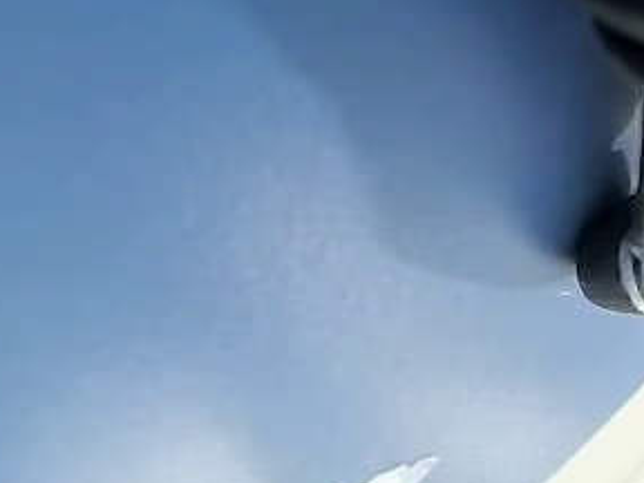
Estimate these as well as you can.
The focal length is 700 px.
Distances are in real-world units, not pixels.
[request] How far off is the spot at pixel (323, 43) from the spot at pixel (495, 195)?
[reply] 4.1 cm
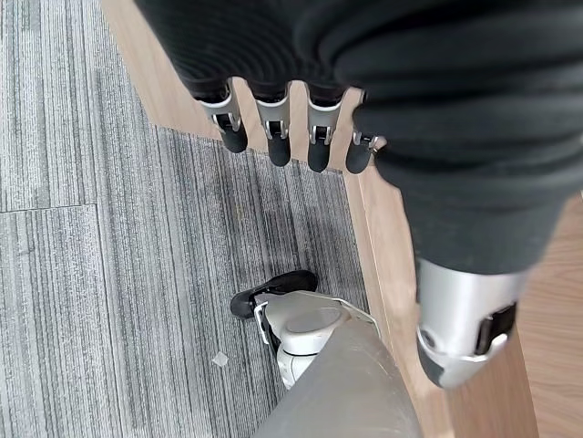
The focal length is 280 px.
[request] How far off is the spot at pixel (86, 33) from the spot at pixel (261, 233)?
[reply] 53.6 cm
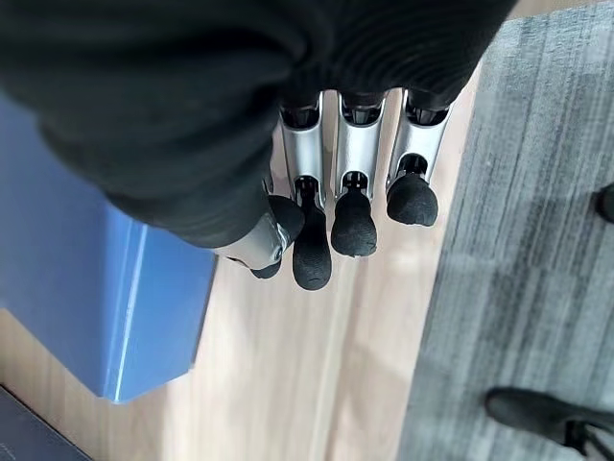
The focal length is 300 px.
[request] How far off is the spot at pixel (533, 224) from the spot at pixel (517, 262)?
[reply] 6.4 cm
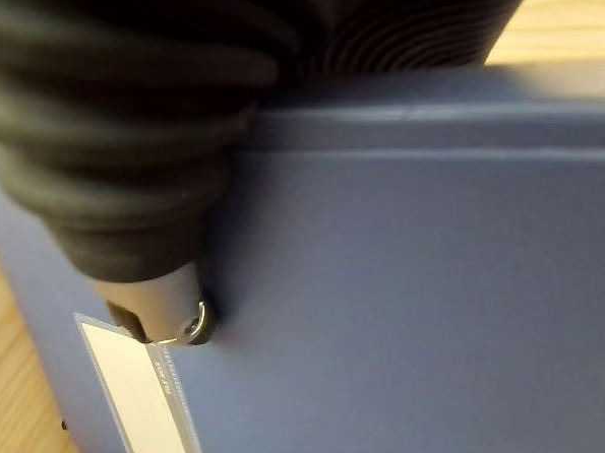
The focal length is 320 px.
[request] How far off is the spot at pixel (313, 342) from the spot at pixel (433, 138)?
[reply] 6.8 cm
